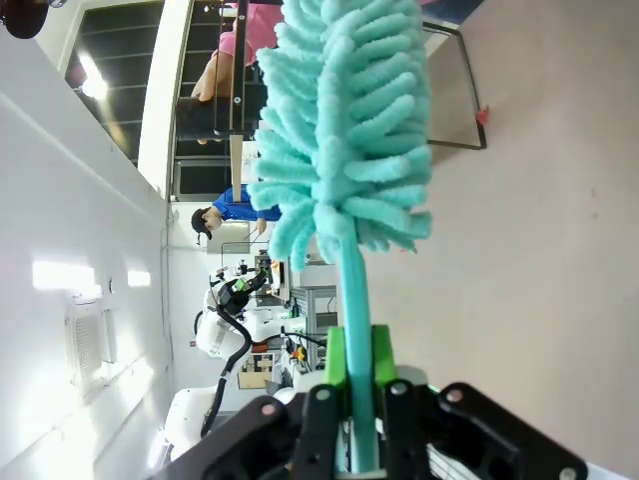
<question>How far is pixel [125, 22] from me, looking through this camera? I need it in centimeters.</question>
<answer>439.2 centimeters</answer>
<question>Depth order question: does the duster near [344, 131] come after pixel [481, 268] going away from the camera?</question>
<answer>No</answer>
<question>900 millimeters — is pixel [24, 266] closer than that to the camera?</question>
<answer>No</answer>
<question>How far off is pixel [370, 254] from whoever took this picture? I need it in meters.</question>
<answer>0.920 meters</answer>
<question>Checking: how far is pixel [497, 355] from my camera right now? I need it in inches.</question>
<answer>17.5 inches</answer>
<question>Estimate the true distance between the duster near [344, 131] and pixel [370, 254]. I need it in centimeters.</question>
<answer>81.5 centimeters</answer>
